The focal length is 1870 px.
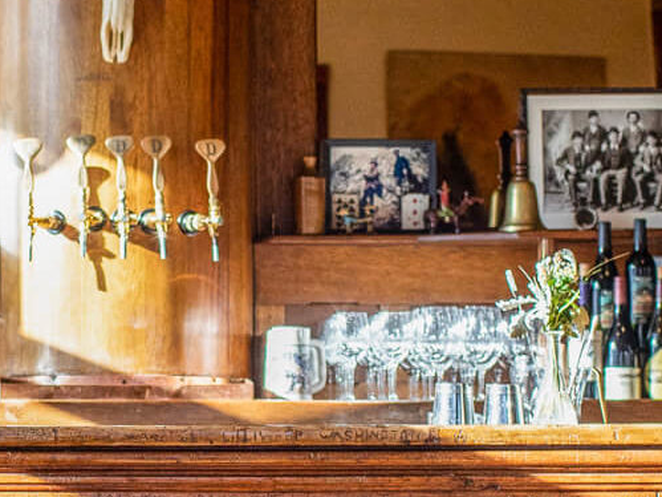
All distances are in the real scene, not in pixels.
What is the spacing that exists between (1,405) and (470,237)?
123cm

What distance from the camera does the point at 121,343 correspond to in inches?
176

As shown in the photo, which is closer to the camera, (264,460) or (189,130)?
(264,460)

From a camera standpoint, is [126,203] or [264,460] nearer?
[264,460]

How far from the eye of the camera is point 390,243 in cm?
476

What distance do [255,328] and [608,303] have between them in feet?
2.86

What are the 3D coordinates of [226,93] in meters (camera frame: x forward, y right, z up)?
(4.64, -0.26, 0.38)

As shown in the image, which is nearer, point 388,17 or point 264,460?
point 264,460

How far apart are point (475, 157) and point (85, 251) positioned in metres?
1.11

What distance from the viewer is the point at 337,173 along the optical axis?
483 cm

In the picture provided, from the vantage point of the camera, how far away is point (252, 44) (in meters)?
4.81

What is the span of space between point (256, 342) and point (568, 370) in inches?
70.1

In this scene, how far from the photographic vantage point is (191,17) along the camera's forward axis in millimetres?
4553

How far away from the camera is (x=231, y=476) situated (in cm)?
244

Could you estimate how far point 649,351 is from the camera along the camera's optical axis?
4736 millimetres

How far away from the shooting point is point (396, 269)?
479 centimetres

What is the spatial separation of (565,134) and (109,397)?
1398 mm

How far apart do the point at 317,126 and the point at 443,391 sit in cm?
176

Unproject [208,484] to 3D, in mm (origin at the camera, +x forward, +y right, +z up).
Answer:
(2434, -158, -307)

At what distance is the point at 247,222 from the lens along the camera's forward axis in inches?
184

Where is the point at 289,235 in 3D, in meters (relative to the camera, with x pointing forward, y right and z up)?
(4.76, -0.10, 0.03)
